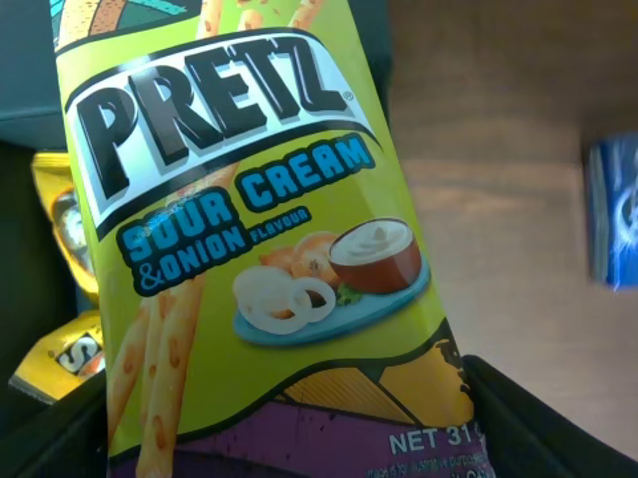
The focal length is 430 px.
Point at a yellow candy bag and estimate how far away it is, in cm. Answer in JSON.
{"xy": [49, 166], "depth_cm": 23.4}
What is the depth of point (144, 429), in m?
0.07
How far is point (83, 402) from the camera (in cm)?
7.4
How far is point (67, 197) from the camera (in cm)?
23.2
